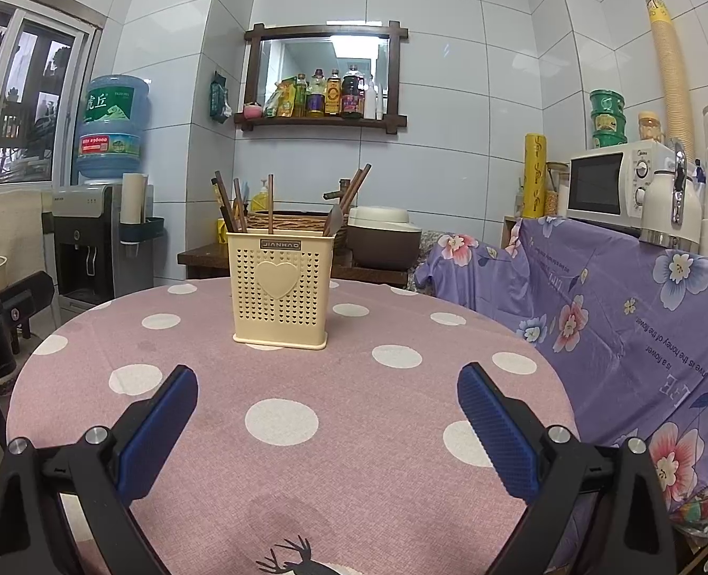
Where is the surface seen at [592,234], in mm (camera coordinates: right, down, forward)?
(670, -137, 716)

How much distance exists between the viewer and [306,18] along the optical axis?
45.97 inches

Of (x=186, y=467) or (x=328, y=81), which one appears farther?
(x=328, y=81)

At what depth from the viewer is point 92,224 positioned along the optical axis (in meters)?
0.785

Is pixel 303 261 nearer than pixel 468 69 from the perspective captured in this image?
Yes

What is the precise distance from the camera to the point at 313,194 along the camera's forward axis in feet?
4.595

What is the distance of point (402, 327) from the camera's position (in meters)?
0.546

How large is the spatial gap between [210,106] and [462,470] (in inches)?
53.78

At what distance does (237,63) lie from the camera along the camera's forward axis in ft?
3.858

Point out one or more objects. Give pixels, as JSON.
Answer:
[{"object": "purple floral cloth", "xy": [645, 313]}, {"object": "microwave", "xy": [607, 183]}]

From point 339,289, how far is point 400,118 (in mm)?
919

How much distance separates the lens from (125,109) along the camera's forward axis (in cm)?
77.9

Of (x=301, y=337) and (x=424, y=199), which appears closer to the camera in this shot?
(x=301, y=337)

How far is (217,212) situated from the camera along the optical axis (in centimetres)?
128.6

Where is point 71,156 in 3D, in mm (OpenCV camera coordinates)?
(-1111, -515, 838)

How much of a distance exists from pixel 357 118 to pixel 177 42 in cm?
83.2

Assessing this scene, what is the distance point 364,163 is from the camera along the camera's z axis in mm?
1355

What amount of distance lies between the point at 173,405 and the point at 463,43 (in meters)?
1.715
